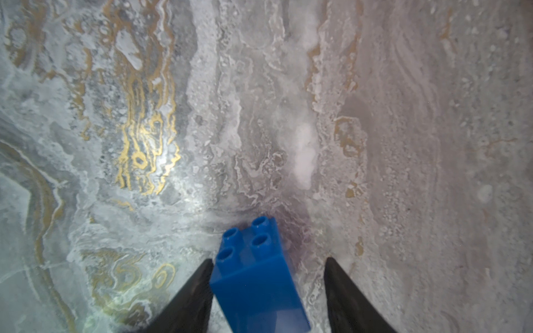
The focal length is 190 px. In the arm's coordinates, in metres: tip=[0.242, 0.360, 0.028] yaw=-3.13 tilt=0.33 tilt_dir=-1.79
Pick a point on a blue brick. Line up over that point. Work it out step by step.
Blue brick: at (252, 285)
Going straight down, the gripper lands at: (266, 269)
Error right in the picture: about -0.007 m
Error up in the picture: about 0.008 m, after correcting for the viewing angle (in raw pixels, the point is below the landing spot)
Picture right, in the arm's axes = (cos(yaw), sin(yaw)) = (cos(-3.13), sin(-3.13)) = (-1.000, -0.012)
Picture up, in the arm's axes = (-sin(yaw), cos(yaw)) = (0.012, -1.000)
Move = error right * picture right + error up * picture up = -0.007 * (-1.000, -0.012) + 0.008 * (0.012, -1.000) = (0.007, -0.008) m
Target = tip + move = (0.242, 0.360) + (0.007, -0.008) = (0.249, 0.352) m
Distance to move = sqrt(0.007^2 + (-0.008)^2) = 0.011 m
Lined up already (within 0.02 m)? 0.011 < 0.02, so yes
